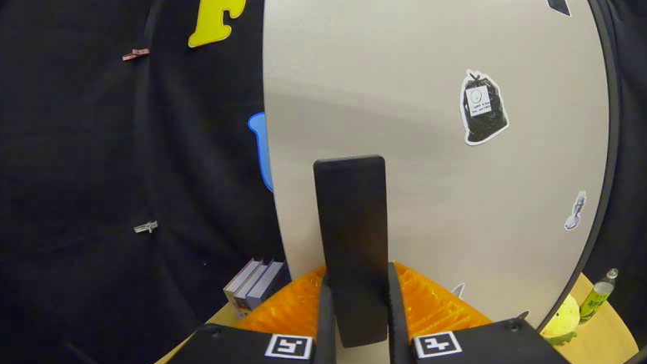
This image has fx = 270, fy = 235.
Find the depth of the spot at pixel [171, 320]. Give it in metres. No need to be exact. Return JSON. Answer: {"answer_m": 0.38}
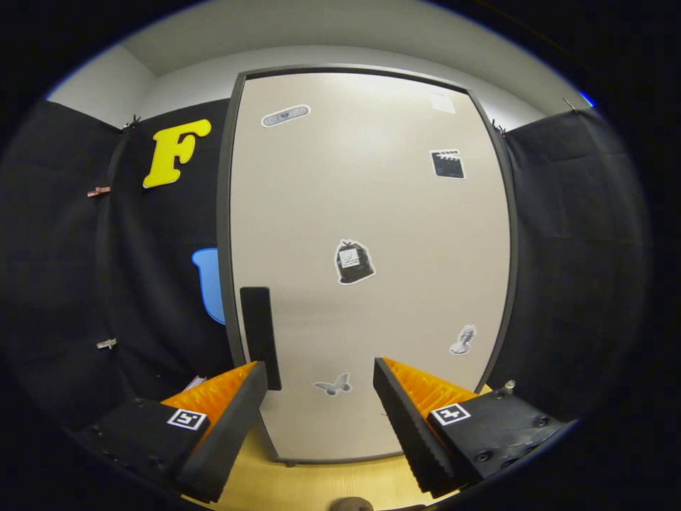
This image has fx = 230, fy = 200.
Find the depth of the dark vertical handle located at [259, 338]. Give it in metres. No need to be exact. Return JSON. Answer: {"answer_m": 0.22}
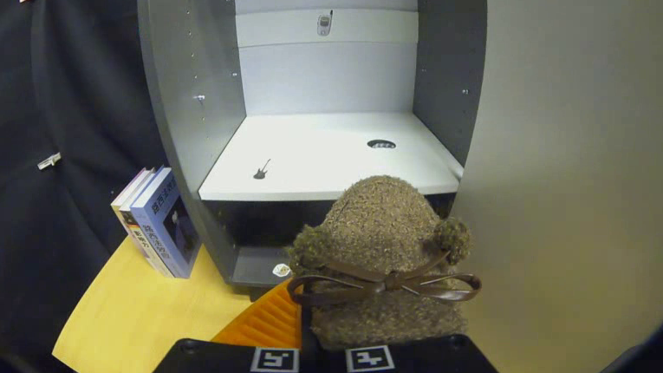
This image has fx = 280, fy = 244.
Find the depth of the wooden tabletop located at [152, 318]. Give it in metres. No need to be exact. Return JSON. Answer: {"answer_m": 0.44}
